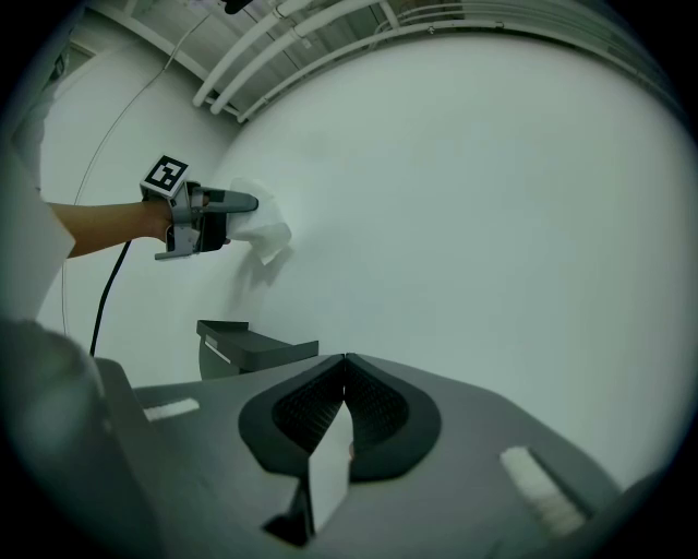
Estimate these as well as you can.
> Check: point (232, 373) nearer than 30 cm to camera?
yes
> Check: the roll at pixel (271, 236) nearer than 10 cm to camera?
no
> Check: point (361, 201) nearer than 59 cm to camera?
yes
